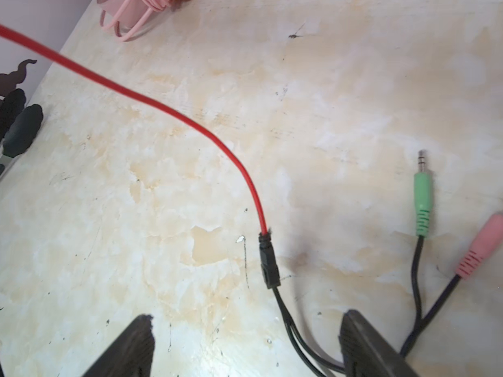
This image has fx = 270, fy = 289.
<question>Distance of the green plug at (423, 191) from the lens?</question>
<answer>0.155 m</answer>
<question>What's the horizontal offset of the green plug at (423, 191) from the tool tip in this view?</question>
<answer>0.103 m to the right</answer>
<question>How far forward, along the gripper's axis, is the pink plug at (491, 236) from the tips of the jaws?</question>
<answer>0.045 m</answer>
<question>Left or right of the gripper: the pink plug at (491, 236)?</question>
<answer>right</answer>
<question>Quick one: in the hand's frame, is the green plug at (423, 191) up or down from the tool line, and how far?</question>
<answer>0.007 m up</answer>
